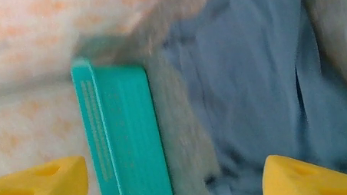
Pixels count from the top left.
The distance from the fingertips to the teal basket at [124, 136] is 44 centimetres.
